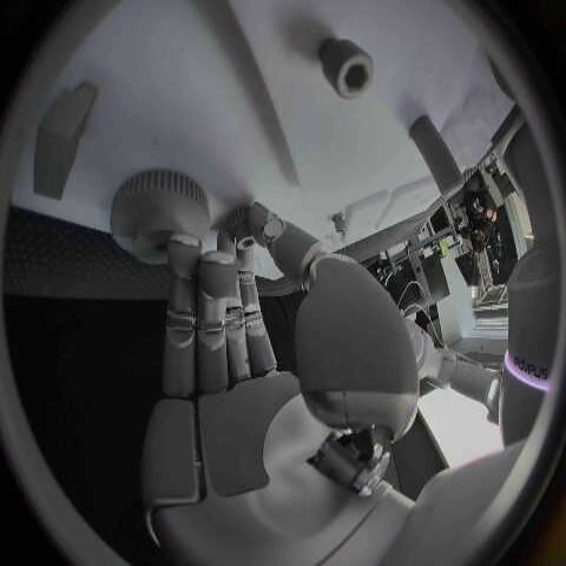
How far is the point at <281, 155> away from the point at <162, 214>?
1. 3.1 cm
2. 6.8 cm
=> 2
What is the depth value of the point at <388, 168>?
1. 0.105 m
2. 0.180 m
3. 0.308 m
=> 1
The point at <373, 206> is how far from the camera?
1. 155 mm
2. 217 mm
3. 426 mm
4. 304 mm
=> 1
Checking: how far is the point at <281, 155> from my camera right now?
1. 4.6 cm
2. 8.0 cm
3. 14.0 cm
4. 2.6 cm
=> 2
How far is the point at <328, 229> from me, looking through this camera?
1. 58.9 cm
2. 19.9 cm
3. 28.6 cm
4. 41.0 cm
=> 2
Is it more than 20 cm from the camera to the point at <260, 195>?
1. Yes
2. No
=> 2
